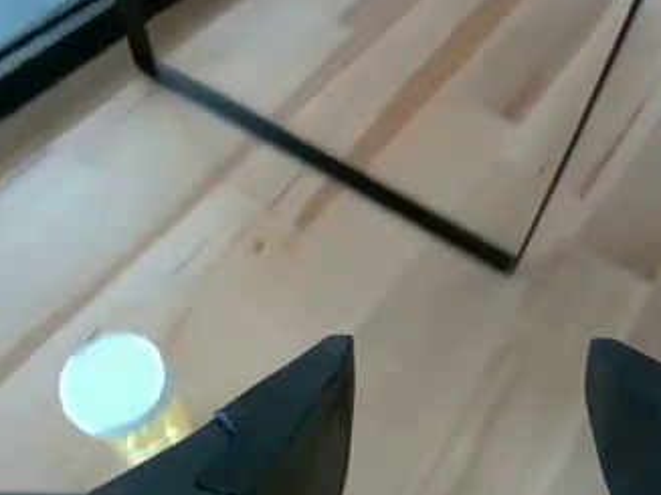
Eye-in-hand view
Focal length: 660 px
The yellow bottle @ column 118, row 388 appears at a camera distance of 7in.
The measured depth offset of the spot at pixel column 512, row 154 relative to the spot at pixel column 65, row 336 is 2in.
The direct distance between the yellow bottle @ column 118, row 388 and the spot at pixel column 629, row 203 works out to 9in.
